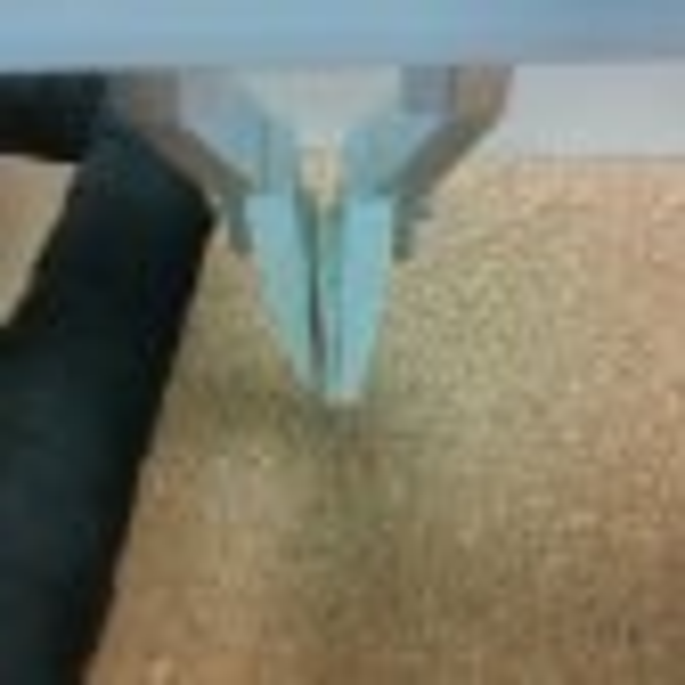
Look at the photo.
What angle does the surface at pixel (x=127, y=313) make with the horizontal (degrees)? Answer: 40°
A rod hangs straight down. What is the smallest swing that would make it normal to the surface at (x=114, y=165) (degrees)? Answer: 8°
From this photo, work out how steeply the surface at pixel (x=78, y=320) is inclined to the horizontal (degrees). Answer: 13°
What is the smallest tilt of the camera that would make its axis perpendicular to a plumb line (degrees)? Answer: 52°
